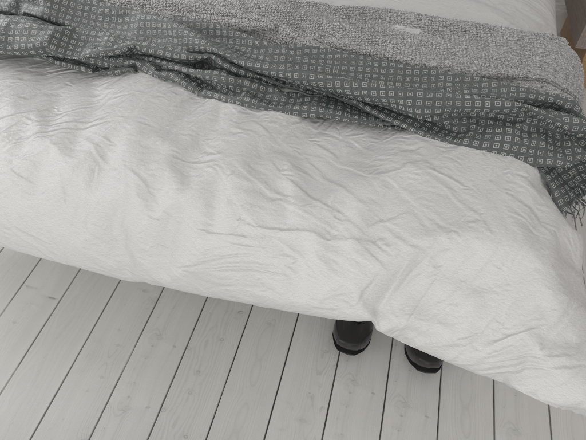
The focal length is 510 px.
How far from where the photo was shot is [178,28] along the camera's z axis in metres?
1.43

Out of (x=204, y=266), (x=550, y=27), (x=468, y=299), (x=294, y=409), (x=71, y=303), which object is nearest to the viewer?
(x=468, y=299)

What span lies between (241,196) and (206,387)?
22.5 inches

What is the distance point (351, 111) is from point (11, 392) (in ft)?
3.87

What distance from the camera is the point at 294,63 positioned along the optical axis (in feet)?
4.64

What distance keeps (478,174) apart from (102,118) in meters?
0.94

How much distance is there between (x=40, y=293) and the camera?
1572 millimetres

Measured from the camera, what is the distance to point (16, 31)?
1.43m

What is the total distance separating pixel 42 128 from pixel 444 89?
1042 mm

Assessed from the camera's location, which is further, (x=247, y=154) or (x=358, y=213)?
(x=247, y=154)

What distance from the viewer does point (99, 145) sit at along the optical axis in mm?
1246

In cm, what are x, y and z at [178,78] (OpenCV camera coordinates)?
(-31, -38, 138)

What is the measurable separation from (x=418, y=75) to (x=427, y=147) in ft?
0.83

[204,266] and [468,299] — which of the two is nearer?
[468,299]

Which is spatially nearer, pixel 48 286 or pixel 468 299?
pixel 468 299

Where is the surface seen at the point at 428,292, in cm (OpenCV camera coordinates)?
(30, 16, 111)

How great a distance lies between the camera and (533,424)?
1.34 m

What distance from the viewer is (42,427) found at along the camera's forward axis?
4.30ft

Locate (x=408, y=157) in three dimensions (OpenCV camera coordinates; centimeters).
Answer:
(28, -15, 122)

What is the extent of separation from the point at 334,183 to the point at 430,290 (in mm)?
322

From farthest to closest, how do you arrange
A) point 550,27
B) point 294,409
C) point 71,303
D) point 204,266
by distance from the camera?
point 550,27
point 71,303
point 294,409
point 204,266

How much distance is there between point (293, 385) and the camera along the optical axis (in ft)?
4.57

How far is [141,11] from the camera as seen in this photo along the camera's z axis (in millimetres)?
1518
